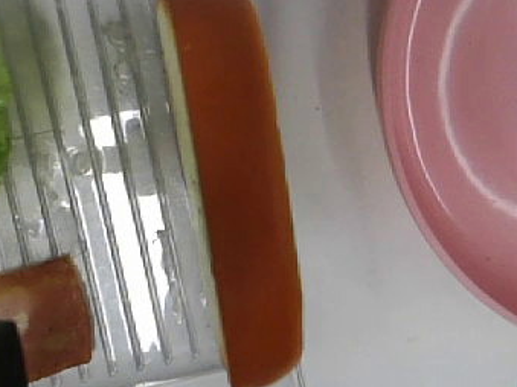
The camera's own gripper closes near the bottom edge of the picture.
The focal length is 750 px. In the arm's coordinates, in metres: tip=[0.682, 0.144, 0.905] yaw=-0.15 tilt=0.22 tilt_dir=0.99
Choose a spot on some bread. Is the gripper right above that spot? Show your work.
Bread: at (223, 102)
Going straight down, the gripper lands at: (248, 289)
Gap right in the picture: about -0.006 m
Gap up in the picture: about 0.040 m
Picture right, in the arm's axes = (cos(yaw), sin(yaw)) = (cos(-0.15), sin(-0.15)) = (0.989, -0.149)
Picture up, in the arm's axes = (-sin(yaw), cos(yaw)) = (0.149, 0.989)
Move = gap right * picture right + gap up * picture up = -0.006 * (0.989, -0.149) + 0.040 * (0.149, 0.989) = (0.000, 0.040) m
Goal = tip + move = (0.682, 0.144) + (0.000, 0.040) = (0.682, 0.184) m
Distance to move = sqrt(0.000^2 + 0.040^2) = 0.040 m
Lined up (within 0.02 m)? 0.040 >= 0.02, so no
